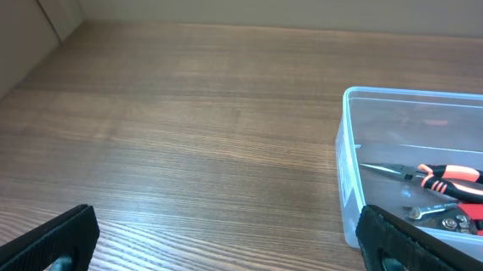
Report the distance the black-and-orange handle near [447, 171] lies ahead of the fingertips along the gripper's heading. 0.228 m
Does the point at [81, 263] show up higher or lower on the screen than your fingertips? lower
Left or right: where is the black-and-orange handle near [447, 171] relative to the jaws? right
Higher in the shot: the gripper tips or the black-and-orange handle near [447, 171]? the black-and-orange handle near [447, 171]
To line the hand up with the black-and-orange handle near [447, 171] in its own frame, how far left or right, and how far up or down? 0.290 m right and 0.148 m down
